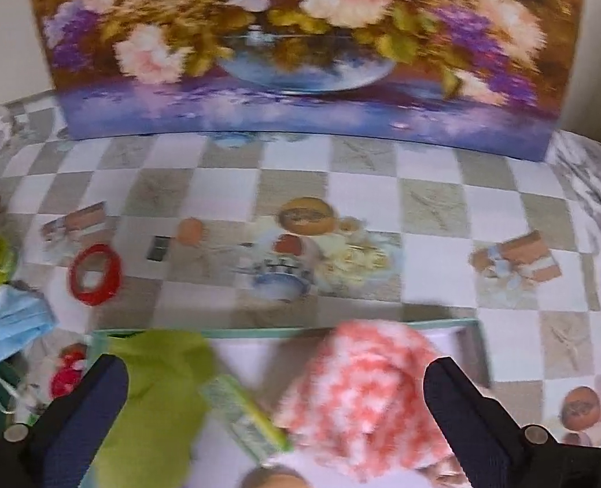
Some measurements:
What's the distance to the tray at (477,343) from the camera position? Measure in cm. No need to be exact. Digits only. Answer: 23
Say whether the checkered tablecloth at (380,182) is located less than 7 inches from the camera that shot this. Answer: no
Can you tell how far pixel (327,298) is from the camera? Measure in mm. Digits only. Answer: 274
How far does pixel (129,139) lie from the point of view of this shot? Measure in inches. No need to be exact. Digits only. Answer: 15
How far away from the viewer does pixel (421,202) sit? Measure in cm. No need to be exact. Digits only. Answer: 31
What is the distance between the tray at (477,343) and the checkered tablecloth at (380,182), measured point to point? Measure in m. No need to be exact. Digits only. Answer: 0.17
